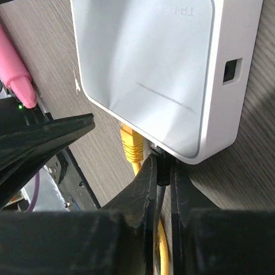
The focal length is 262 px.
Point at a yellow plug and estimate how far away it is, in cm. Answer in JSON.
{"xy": [132, 143], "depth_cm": 15.4}
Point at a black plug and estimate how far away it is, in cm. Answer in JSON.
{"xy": [162, 159], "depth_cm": 13.8}
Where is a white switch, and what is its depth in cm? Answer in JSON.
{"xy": [155, 57], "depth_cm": 10.3}
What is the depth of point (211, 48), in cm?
8.2
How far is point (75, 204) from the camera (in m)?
0.344
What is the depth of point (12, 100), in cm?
33.4
